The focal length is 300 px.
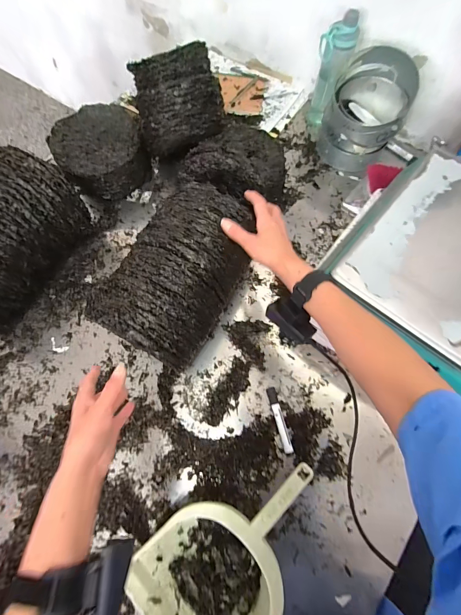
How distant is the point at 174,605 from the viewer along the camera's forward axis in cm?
49.3

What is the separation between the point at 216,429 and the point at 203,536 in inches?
7.00

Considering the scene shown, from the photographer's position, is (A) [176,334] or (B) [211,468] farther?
(B) [211,468]

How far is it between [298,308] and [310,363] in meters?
0.284

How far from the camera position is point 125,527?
535 mm

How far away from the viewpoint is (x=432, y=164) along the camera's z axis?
1.634 ft

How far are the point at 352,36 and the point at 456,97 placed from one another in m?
0.275

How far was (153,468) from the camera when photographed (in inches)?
22.52

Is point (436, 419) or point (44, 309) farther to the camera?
point (44, 309)

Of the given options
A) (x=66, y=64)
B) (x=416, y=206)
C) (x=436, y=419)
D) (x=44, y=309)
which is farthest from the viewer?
(x=66, y=64)

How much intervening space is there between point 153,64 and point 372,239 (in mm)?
695

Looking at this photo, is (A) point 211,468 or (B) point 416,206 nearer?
(B) point 416,206

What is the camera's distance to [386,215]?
467 millimetres

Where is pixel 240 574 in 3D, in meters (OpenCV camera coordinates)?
(0.017, 0.451, 0.499)

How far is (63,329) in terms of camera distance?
2.224 ft

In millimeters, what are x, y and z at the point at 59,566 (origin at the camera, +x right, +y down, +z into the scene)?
(-154, 233, 266)

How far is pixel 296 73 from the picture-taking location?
86.7 cm

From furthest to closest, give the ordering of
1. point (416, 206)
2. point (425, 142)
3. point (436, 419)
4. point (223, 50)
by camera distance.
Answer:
point (223, 50) > point (425, 142) > point (416, 206) > point (436, 419)

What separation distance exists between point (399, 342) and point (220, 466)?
430 mm

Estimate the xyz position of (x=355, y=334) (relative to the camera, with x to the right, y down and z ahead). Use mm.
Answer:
(131, 28, 312)

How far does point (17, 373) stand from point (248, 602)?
0.624 meters

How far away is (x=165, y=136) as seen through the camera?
2.272 ft

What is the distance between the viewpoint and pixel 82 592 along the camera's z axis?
0.276m
